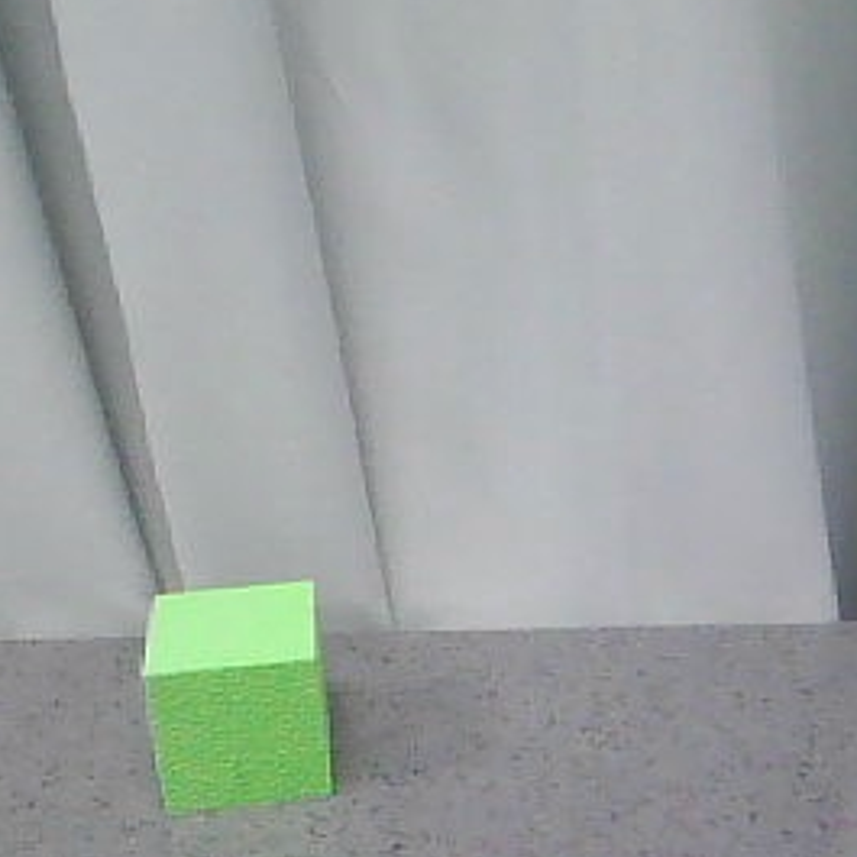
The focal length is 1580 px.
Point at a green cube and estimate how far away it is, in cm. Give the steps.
Pixel: (231, 658)
Endpoints: (225, 590), (247, 803)
Size in pixels = √((247 − 225)² + (803 − 590)²) = 214 px
Physical size ≈ 8.0 cm
Distance = focal length × physical size / size in pixels = 1580 × 8.0 / 214 = 59.1 cm
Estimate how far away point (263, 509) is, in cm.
66.5
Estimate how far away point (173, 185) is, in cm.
58.8
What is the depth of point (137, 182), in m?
0.59
